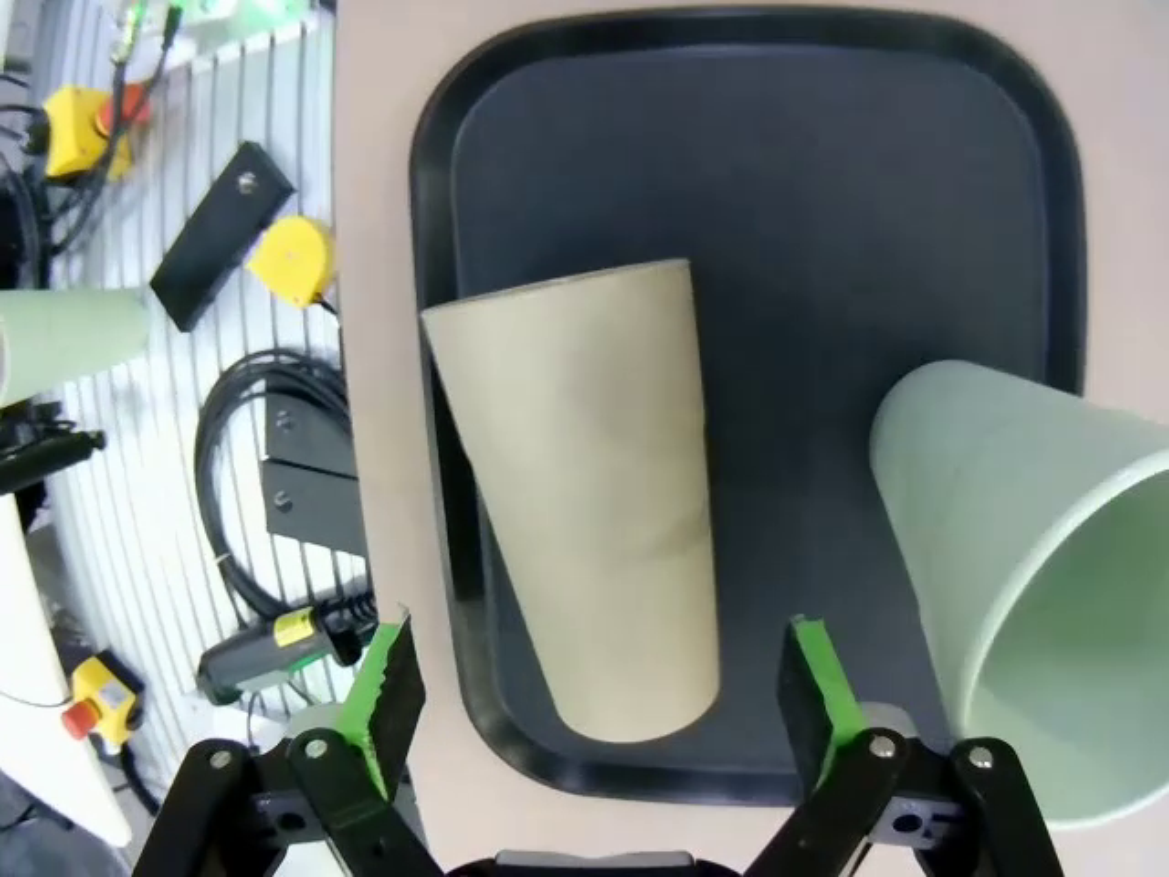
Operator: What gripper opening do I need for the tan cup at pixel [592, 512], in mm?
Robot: about 69 millimetres
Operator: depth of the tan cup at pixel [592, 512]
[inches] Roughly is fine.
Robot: about 7 inches
